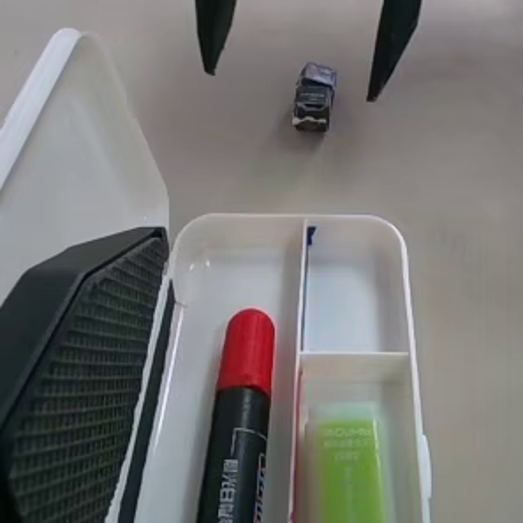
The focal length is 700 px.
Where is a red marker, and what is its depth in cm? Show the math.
Pixel: (229, 520)
Endpoints: (205, 465), (265, 470)
Span in the image = sqrt((265 - 205)^2 + (470 - 465)^2) = 60 px
Real span: about 1.6 cm
Distance from the camera = focal length * real span / span in the image = 700 * 1.6 / 60 = 18.7 cm
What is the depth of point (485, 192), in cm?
27.2
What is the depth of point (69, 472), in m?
0.067
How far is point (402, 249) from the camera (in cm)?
23.7
